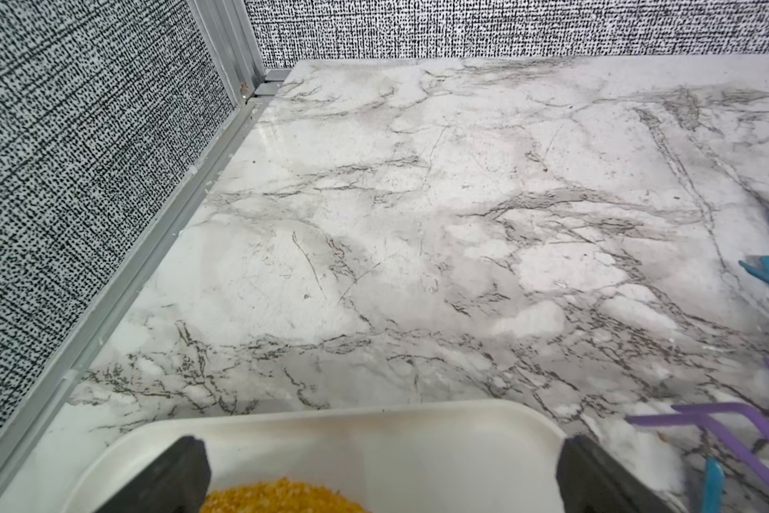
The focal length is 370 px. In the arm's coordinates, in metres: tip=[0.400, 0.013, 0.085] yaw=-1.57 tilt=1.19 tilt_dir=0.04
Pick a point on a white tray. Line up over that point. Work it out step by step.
White tray: at (450, 468)
Spot straight below the gripper: (392, 504)
Offset right in the image ≈ 0.025 m
Offset up in the image ≈ 0.011 m
Image right, in the arm's axes = (cos(yaw), sin(yaw)) = (cos(-1.57), sin(-1.57)) = (0.001, -1.000)
Image up, in the arm's axes = (-sin(yaw), cos(yaw)) = (1.000, 0.001)
Move = offset right · image right + offset up · image up = 0.025 · (0.001, -1.000) + 0.011 · (1.000, 0.001) = (0.011, -0.025) m
New position = tip + move = (0.400, 0.013) + (0.011, -0.025) = (0.411, -0.012) m
Length of the move = √(0.011² + (-0.025)²) = 0.027 m
Lined up before the move (within 0.02 m)? 0.027 ≥ 0.02, so no
